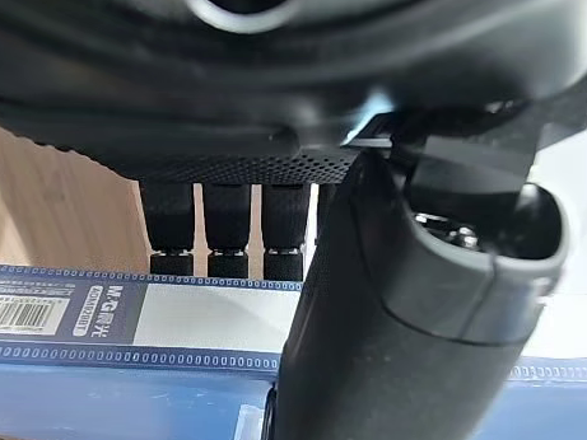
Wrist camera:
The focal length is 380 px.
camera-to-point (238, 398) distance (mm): 115
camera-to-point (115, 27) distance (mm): 47
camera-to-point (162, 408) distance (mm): 121
